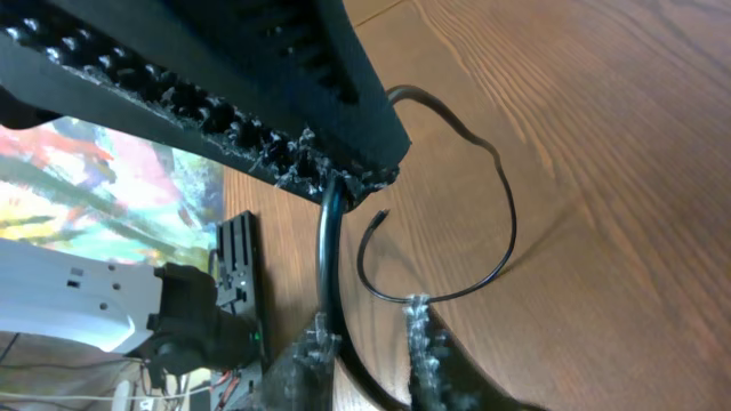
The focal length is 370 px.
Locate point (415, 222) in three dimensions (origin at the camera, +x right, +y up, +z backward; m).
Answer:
(0.066, -0.023, -0.462)

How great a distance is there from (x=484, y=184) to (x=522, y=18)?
312 millimetres

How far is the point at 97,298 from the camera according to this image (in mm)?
287

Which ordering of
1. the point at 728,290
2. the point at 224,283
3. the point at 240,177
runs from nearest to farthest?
the point at 728,290, the point at 224,283, the point at 240,177

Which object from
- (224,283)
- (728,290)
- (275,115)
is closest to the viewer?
(275,115)

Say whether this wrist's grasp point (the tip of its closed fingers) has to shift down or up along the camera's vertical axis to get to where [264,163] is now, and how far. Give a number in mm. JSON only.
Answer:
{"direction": "up", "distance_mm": 43}

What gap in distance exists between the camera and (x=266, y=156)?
3.02 inches

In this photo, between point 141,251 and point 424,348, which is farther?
point 141,251

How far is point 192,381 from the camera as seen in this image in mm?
404

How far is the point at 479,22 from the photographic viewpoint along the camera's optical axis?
61.2cm

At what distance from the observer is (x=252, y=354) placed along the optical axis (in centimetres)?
42.1

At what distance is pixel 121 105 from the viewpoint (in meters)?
0.069

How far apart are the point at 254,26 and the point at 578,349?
0.373m

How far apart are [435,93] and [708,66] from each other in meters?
0.316

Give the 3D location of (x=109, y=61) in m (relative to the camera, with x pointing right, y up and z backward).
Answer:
(-0.046, 0.026, -0.066)

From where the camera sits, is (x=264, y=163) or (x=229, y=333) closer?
(x=264, y=163)

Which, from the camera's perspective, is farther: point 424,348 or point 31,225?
point 31,225

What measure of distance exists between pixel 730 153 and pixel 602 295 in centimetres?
19.2

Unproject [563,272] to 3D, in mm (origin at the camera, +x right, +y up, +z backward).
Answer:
(199, -68, -364)

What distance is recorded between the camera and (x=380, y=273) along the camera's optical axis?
443 millimetres

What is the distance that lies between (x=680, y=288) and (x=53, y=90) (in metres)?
0.429

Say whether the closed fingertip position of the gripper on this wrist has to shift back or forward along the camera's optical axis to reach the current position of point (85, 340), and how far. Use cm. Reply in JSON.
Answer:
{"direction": "forward", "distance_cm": 19.1}

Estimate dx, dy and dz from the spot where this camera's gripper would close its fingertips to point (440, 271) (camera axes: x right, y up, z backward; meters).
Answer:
(0.088, -0.041, -0.321)

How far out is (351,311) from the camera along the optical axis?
1.420 ft

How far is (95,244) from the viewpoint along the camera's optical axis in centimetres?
105.9

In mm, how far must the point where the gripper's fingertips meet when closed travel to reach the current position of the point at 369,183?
41

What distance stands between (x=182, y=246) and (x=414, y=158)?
920mm
